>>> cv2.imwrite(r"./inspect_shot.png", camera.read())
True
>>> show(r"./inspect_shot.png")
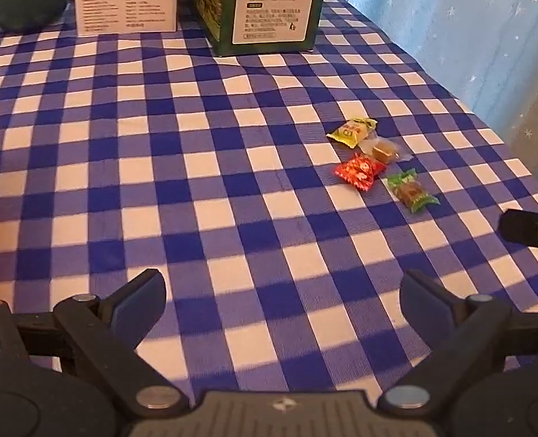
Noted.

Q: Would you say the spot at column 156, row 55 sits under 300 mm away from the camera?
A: No.
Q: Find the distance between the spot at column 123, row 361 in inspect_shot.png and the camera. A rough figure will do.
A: That's 73 mm.
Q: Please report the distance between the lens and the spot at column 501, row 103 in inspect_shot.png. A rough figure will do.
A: 996 mm.
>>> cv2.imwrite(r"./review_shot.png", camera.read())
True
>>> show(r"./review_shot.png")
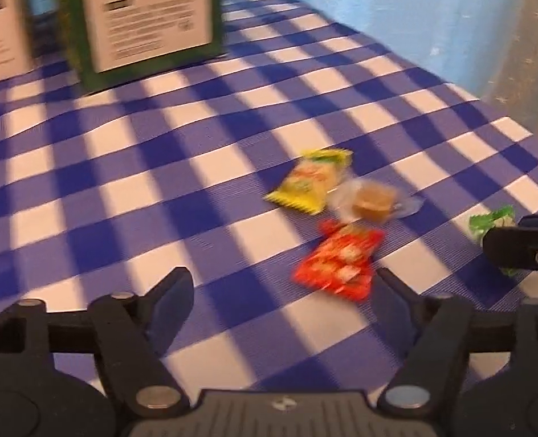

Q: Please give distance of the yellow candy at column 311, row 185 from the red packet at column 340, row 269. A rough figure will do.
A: Somewhere around 59 mm.
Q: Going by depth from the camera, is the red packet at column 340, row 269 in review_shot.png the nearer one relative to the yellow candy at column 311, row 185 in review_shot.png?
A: Yes.
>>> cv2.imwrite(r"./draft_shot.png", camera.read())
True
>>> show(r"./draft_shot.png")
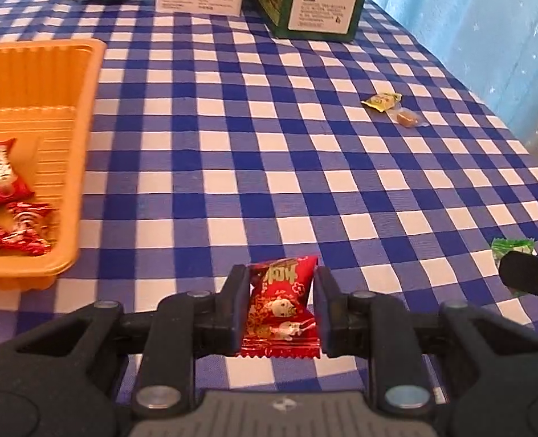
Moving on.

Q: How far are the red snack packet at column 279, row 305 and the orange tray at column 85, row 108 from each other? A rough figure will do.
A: Roughly 245 mm.
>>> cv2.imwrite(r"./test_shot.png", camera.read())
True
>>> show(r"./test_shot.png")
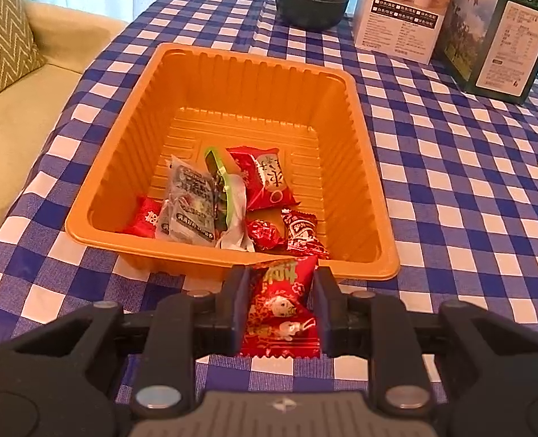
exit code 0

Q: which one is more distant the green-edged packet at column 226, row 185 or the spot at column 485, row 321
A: Looks like the green-edged packet at column 226, row 185.
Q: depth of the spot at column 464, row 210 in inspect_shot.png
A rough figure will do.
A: 364 mm from the camera.
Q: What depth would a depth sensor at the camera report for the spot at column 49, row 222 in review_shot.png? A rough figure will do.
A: Estimated at 210 mm.
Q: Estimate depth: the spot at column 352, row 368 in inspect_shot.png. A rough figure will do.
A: That's 259 mm.
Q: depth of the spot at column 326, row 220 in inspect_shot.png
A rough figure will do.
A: It's roughly 338 mm from the lens.
